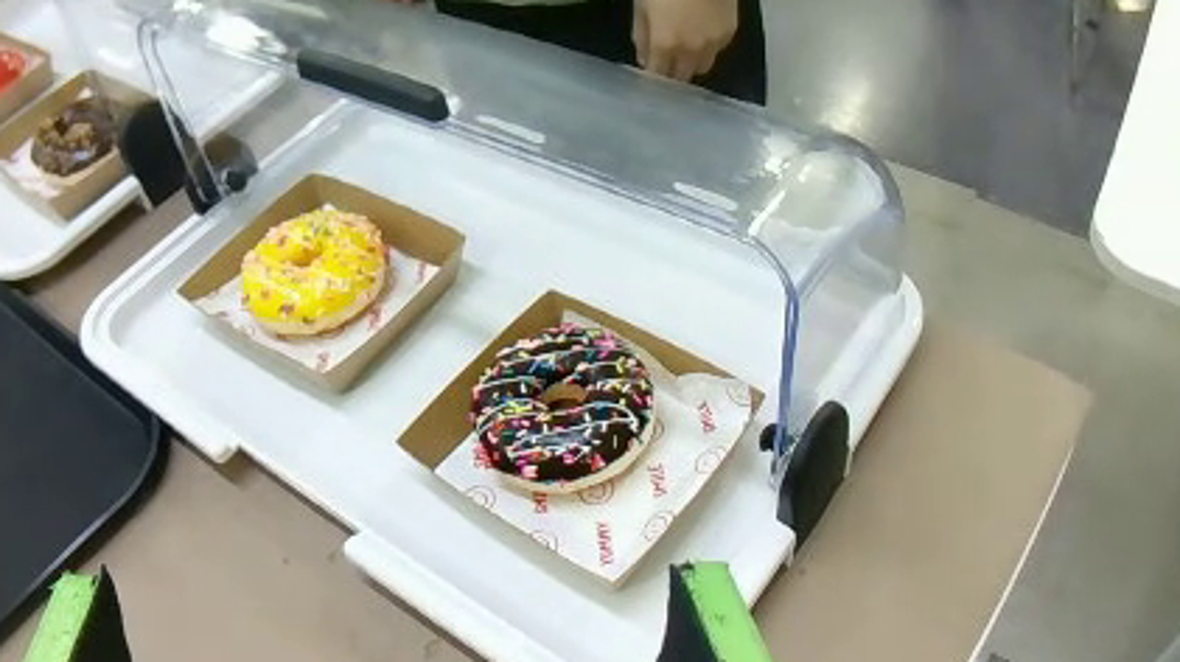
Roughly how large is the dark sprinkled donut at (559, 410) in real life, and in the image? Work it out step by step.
Physical span: about 9.0 cm
Opposite edges: (480, 437), (648, 375)
Span in the image = sqrt((648 - 480)^2 + (437 - 375)^2) = 179 px
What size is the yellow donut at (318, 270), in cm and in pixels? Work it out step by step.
Physical span: about 9.4 cm
Opposite edges: (248, 307), (383, 239)
Span in the image = sqrt((383 - 248)^2 + (307 - 239)^2) = 151 px
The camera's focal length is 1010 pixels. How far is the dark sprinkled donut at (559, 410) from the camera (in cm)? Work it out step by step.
Depth = focal length * physical span / span in the image = 1010 * 9.0 / 179 = 50.8 cm
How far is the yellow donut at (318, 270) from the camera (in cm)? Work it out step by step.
Depth = focal length * physical span / span in the image = 1010 * 9.4 / 151 = 62.9 cm
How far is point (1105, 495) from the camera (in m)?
1.20
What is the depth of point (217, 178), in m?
0.68
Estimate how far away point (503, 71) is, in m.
0.47
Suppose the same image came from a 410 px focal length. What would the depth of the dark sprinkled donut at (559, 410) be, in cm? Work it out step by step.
Depth = focal length * physical span / span in the image = 410 * 9.0 / 179 = 20.6 cm
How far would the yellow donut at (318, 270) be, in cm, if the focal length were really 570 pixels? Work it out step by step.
Depth = focal length * physical span / span in the image = 570 * 9.4 / 151 = 35.5 cm
